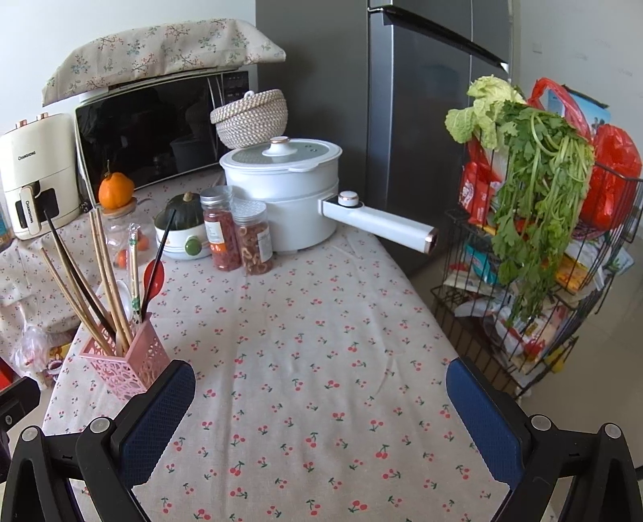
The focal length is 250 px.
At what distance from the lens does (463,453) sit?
0.243 m

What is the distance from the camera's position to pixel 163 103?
55.0 cm

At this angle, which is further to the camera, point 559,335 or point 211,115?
point 211,115

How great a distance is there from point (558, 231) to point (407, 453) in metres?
0.289

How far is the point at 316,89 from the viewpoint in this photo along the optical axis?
2.422 feet

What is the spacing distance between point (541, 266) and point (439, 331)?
17.5 cm

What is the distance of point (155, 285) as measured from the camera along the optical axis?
294 mm

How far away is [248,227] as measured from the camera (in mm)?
477

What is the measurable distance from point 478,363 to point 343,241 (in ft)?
1.252

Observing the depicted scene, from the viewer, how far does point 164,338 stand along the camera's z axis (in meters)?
0.397

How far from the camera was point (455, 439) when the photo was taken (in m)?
0.260

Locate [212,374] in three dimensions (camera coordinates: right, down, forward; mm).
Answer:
(-144, 136, 353)

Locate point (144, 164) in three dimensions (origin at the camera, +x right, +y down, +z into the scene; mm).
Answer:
(-435, -257, 596)

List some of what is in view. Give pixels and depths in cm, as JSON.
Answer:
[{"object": "long handle", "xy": [385, 222], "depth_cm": 46.5}, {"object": "pink perforated utensil holder", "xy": [127, 363], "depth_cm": 24.4}, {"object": "cherry-print tablecloth", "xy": [322, 341], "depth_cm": 40.1}, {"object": "red spoon", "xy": [154, 277], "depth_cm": 28.9}]

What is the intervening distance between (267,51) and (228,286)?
583mm

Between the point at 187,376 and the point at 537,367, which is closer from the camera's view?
the point at 187,376

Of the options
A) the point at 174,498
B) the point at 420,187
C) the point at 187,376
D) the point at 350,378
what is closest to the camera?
the point at 187,376

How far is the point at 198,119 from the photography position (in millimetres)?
633
